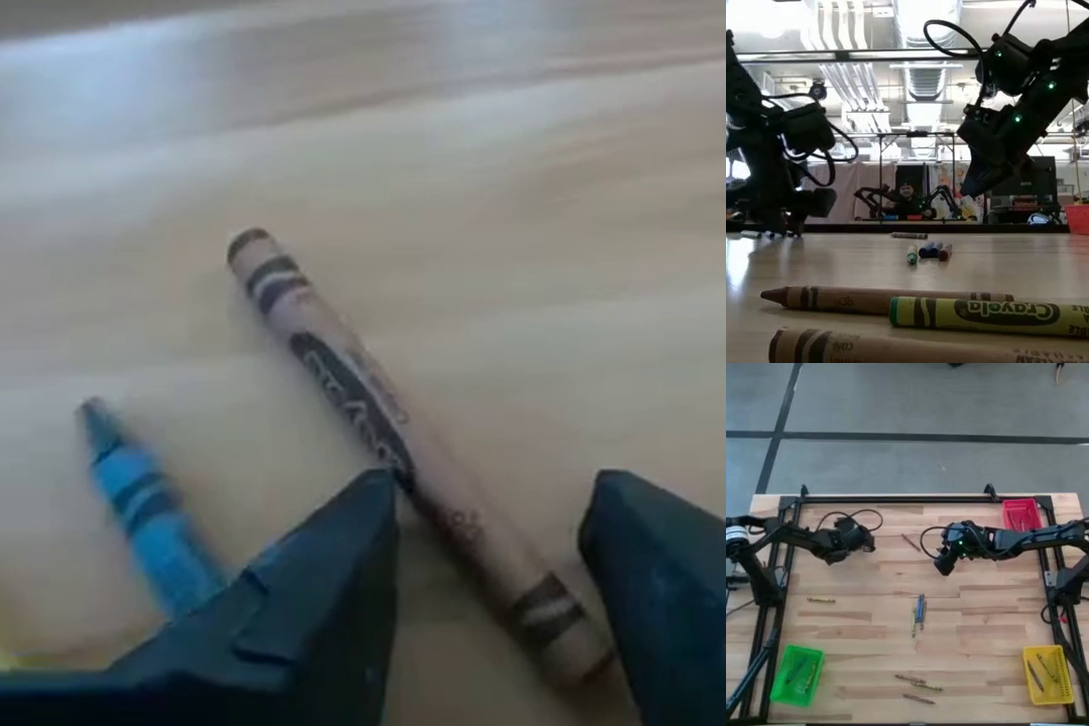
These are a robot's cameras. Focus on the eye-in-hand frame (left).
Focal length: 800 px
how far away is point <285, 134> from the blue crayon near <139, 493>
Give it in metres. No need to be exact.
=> about 0.06 metres
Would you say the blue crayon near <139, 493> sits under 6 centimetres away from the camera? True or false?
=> false
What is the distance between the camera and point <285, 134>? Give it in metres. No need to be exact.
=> about 0.13 metres
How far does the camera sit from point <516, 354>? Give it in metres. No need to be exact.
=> about 0.11 metres
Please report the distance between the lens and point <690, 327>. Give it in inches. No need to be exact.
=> about 4 inches
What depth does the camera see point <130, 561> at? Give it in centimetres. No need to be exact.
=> about 10 centimetres
